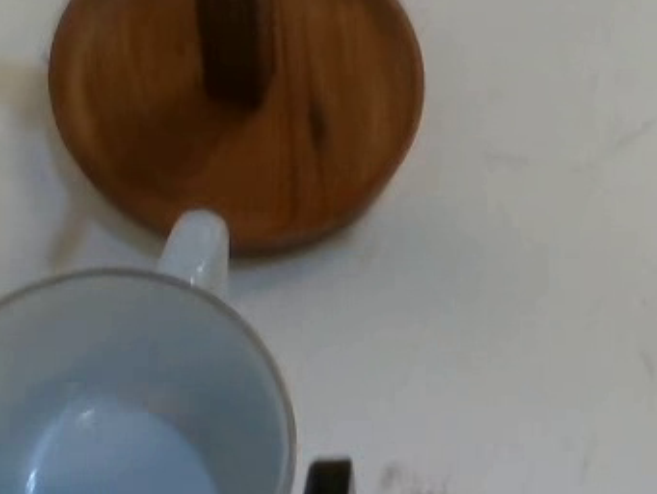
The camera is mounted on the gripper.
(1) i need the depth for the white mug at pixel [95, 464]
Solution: 414mm.
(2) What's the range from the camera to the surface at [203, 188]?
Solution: Somewhere near 462mm.
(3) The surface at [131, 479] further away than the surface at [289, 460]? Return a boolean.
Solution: True
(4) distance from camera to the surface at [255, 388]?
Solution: That's 359mm.
